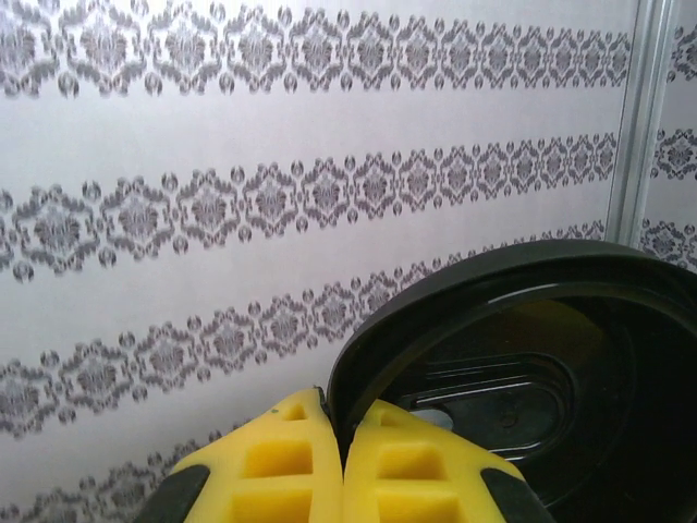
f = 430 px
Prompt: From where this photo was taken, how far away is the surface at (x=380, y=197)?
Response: 47.6 cm

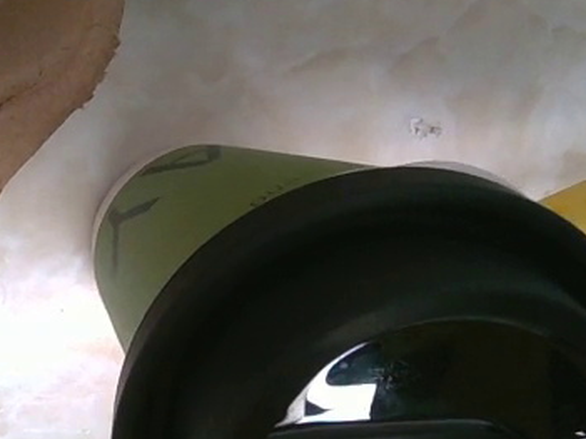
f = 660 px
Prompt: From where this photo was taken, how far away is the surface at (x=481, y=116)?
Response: 25.6 cm

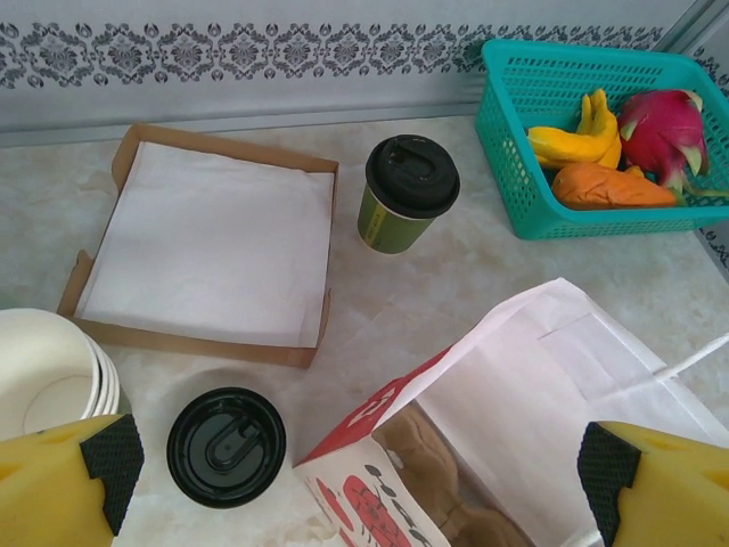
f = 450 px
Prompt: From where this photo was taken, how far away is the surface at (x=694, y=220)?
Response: 53.9 cm

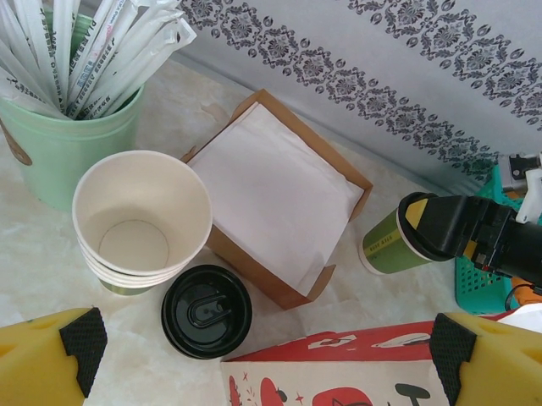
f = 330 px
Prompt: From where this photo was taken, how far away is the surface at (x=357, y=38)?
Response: 45.0 cm

